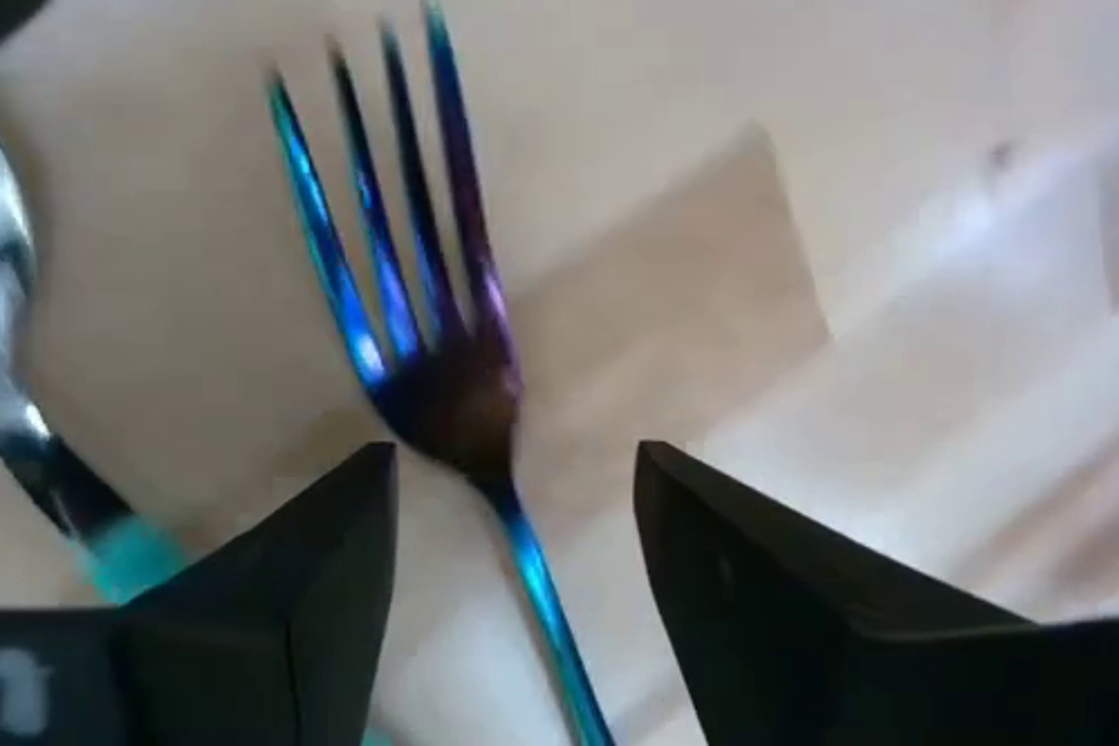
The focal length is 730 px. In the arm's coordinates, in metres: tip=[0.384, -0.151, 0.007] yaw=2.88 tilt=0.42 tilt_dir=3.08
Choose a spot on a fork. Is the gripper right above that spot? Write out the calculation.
Fork: pixel (440, 384)
Where the gripper would land: (490, 447)
Gap right in the picture ≈ -0.008 m
Gap up in the picture ≈ 0.012 m
Picture right, in the arm's axes = (cos(yaw), sin(yaw)) = (cos(2.88), sin(2.88)) = (-0.966, 0.259)
Picture up, in the arm's axes = (-sin(yaw), cos(yaw)) = (-0.259, -0.966)
Move = gap right × picture right + gap up × picture up = -0.008 × (-0.966, 0.259) + 0.012 × (-0.259, -0.966) = (0.005, -0.014) m
Goal = tip + move = (0.384, -0.151) + (0.005, -0.014) = (0.389, -0.165) m
Distance to move = √(0.005² + (-0.014)²) = 0.015 m
Lined up (within 0.02 m)? 0.015 < 0.02, so yes
